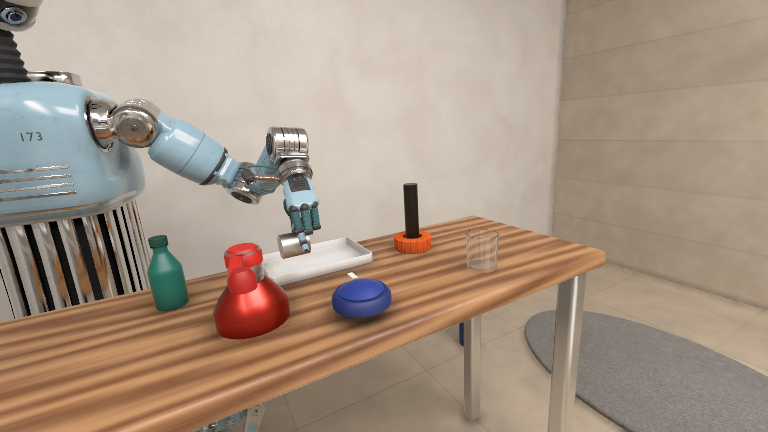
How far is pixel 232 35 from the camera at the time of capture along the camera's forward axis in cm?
158.6

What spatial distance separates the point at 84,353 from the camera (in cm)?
54.1

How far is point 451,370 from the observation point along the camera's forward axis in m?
1.578

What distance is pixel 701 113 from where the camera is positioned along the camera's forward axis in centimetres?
198.1

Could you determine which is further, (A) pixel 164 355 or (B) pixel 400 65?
(B) pixel 400 65

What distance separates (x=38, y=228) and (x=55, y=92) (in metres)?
0.295

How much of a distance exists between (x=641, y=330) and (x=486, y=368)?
0.854 metres

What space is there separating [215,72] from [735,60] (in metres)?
2.636

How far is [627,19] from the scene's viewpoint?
7.282ft

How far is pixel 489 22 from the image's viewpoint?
89.02 inches

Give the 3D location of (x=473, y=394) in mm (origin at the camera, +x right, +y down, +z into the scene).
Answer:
(328, 655, 1271)

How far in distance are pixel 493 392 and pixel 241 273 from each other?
1.341 m

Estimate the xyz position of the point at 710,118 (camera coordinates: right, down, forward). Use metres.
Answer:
(1.838, -0.549, 1.950)

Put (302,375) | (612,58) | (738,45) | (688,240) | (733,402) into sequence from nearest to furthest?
(302,375), (733,402), (738,45), (688,240), (612,58)

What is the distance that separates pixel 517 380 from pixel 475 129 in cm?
157.5

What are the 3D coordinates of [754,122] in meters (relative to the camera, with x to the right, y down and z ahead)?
(1.927, -0.486, 1.802)

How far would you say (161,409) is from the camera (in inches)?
16.50

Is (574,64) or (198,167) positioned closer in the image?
(198,167)

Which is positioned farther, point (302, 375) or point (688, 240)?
point (688, 240)

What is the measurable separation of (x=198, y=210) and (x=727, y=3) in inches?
114.21

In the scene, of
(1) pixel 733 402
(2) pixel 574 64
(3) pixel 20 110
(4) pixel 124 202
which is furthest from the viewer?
(2) pixel 574 64

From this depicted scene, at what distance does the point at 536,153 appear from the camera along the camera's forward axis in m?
2.719

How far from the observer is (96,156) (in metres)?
0.755
